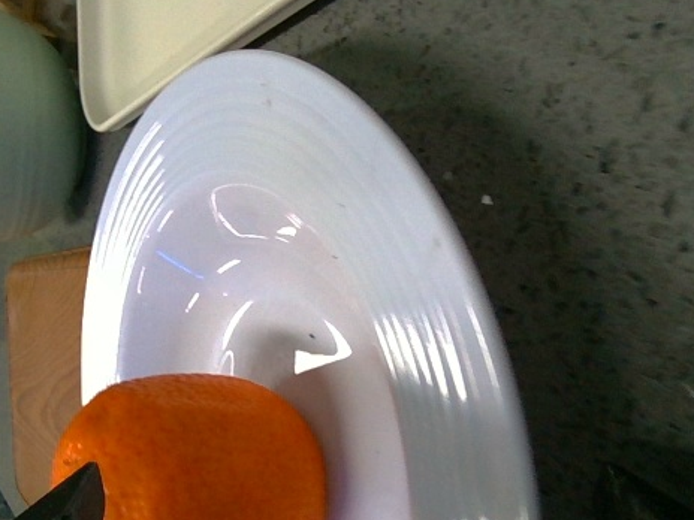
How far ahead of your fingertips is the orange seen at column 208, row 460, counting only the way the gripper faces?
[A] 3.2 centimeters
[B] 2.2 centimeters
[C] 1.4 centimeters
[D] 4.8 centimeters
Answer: A
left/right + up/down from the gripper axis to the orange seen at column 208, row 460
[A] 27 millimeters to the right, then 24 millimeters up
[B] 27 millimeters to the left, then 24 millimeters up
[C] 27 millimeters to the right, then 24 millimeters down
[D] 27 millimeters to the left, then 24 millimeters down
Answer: D
